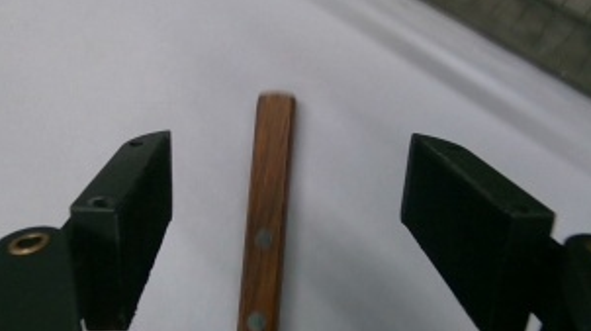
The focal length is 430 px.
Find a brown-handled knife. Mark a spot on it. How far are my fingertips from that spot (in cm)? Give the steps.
Where the fingertips would meet: pixel (279, 154), depth ≈ 11.2 cm
Brown-handled knife: pixel (263, 271), depth ≈ 14.8 cm
Ahead = object depth − fingertip depth = 14.8 − 11.2 = 3.6 cm
Right of the fingertips ≈ -0.3 cm
Down from the fingertips ≈ 4.3 cm
Total distance = √(ahead² + right² + down²) = √(3.6² + (-0.3)² + 4.3²) = 5.6 cm
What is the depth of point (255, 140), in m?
0.17
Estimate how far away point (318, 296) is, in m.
0.15
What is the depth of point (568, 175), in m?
0.16
